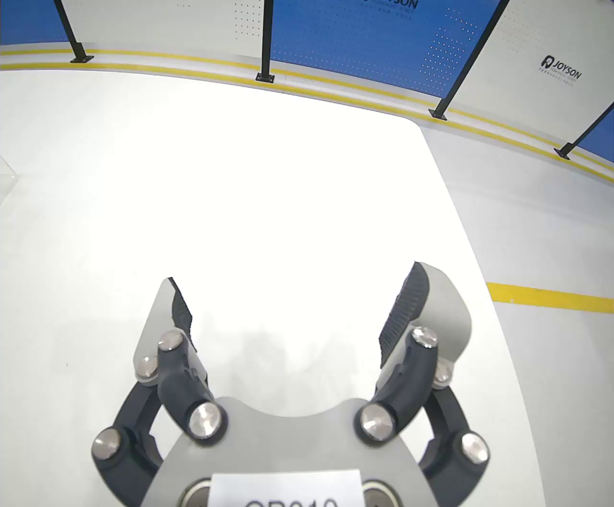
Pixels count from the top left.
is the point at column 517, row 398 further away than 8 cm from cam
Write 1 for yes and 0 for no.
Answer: 1
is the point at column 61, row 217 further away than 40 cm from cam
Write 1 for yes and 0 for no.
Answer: 0
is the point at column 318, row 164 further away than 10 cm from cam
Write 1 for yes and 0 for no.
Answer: 1
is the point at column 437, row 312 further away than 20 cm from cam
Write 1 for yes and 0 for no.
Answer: 0
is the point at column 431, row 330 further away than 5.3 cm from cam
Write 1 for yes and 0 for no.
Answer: 1
